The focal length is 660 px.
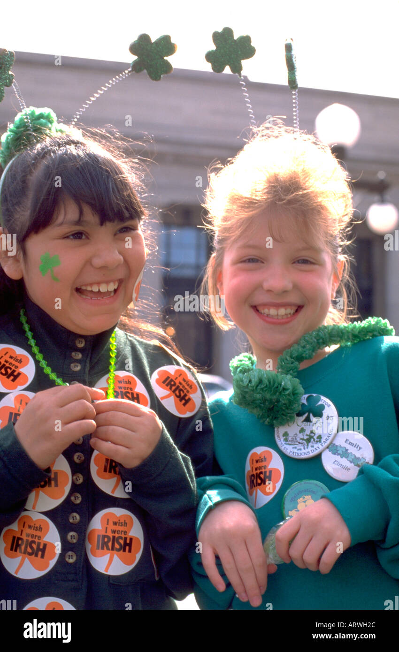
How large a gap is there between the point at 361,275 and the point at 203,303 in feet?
42.9

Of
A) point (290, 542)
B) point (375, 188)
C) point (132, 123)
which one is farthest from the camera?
point (132, 123)

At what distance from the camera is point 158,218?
237 cm

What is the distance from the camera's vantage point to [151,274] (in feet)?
38.4

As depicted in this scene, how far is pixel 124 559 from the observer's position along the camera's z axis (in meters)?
1.60

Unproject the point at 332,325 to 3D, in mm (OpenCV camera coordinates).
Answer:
(375, -1, 1854)

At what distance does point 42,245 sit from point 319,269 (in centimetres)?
77

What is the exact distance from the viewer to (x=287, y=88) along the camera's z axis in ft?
38.7

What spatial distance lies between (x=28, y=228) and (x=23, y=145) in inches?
13.8

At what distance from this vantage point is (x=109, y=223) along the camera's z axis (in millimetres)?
1665

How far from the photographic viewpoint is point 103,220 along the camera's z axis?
164 cm

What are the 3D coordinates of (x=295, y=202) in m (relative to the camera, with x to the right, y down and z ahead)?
(0.28, -0.36, 1.89)

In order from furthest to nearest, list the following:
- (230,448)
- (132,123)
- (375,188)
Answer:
(132,123) > (375,188) > (230,448)

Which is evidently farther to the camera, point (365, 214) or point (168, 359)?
point (365, 214)

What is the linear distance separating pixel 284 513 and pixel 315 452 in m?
0.17

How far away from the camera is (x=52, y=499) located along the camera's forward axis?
1597 mm

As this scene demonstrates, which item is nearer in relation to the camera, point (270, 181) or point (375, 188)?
point (270, 181)

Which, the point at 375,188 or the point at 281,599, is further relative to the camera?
the point at 375,188

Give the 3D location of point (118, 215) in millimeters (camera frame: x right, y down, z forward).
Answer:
(-206, -281, 1673)

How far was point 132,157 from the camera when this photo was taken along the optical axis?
225 centimetres

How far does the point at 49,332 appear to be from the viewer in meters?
1.75

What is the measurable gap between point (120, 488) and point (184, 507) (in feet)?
0.57

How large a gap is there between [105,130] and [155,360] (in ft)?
3.03
